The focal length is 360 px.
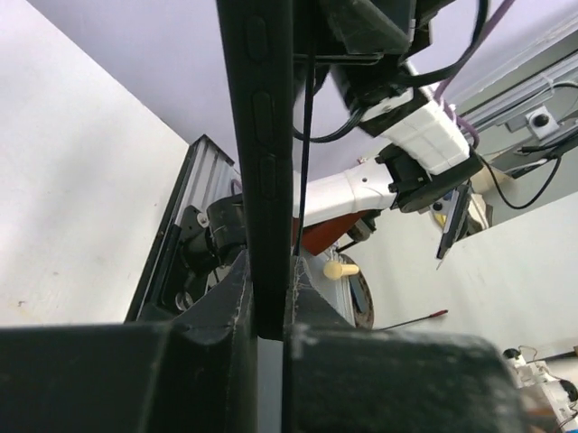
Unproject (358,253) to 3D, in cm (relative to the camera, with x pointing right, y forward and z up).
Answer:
(61.1, 302.2, -27.6)

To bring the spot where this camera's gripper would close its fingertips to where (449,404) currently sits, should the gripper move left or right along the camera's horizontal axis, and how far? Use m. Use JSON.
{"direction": "right", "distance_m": 0.019}

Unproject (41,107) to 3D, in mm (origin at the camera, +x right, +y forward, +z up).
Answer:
(-322, 461, 148)

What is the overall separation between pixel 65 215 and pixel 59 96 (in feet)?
0.628

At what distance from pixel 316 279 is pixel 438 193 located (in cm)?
46.9

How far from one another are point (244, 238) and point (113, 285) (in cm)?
17.0

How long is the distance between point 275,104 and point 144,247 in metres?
0.478

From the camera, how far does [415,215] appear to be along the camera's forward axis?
288.6 centimetres

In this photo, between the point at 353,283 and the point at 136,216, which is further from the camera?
the point at 353,283

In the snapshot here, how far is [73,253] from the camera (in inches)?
16.05

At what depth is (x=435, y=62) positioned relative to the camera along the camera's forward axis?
0.702m

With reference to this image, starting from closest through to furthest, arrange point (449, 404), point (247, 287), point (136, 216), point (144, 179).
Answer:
1. point (449, 404)
2. point (247, 287)
3. point (136, 216)
4. point (144, 179)

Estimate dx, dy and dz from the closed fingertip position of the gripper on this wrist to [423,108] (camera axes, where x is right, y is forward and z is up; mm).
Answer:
(127, 169, 118)

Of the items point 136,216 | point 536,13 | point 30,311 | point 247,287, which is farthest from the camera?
point 536,13

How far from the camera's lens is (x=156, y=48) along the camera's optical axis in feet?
2.032

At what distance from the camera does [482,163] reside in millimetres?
433

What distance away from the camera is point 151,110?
698mm

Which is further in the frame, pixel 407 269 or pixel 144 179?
pixel 407 269

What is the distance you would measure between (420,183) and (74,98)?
50.6 cm

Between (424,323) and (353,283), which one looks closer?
(353,283)

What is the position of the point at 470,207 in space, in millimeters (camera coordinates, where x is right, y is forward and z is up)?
(1363, 2615, 100)

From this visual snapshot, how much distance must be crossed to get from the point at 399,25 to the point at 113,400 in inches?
5.23

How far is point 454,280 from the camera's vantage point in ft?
7.744

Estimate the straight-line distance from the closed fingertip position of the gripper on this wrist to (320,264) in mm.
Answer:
794

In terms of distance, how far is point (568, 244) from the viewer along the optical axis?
6.714 ft

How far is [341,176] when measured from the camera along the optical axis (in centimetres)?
50.3

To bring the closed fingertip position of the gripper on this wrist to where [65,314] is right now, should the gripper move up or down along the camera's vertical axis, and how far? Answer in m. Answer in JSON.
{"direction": "down", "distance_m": 0.082}
